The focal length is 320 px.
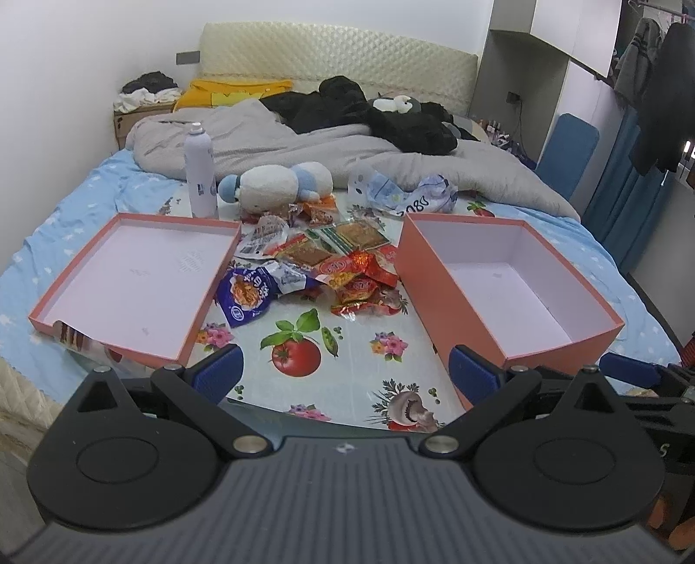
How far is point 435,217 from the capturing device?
59.6 cm

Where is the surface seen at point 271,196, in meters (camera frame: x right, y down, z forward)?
(-0.158, -0.159, 0.651)

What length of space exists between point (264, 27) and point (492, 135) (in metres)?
1.725

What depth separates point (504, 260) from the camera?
704 millimetres

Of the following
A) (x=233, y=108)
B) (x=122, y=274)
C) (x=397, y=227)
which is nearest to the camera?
(x=122, y=274)

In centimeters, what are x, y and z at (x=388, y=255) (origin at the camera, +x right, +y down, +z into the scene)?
(8.3, -3.6, 66.0)

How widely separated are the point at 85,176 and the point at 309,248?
158.7 cm

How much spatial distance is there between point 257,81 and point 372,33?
0.782 metres

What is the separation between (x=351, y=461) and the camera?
0.055 meters

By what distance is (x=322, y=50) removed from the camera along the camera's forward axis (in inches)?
65.77

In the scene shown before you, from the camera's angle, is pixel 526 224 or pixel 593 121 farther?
pixel 593 121

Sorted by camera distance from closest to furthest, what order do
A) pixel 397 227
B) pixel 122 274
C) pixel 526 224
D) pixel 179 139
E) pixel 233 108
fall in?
pixel 122 274 < pixel 526 224 < pixel 397 227 < pixel 179 139 < pixel 233 108

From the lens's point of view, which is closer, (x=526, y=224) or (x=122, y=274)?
(x=122, y=274)

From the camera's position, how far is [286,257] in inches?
21.20

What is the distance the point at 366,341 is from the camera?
1.573 ft

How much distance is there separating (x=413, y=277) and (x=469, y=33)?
213.1cm

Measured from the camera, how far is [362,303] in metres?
0.532

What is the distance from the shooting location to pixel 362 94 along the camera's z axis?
3.931 feet

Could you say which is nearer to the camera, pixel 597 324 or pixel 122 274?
pixel 597 324

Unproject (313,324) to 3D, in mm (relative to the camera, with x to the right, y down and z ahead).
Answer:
(-51, 78, 493)

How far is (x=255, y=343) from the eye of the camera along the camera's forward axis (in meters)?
0.446

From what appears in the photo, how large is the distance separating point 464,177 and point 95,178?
3.896 feet

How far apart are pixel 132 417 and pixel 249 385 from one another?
1.164 feet
